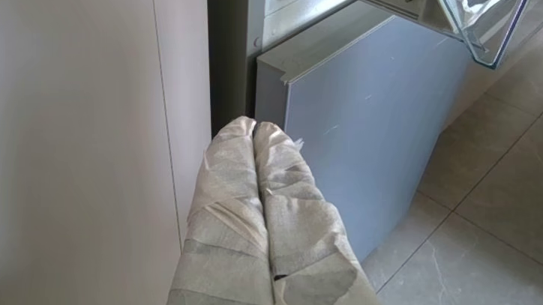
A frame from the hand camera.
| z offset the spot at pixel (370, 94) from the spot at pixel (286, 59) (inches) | 6.3 |
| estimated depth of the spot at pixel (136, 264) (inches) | 25.7 |
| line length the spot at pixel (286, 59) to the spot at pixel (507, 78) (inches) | 63.0 |
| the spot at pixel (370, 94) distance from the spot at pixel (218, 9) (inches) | 11.2 |
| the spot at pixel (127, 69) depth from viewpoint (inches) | 18.2 |
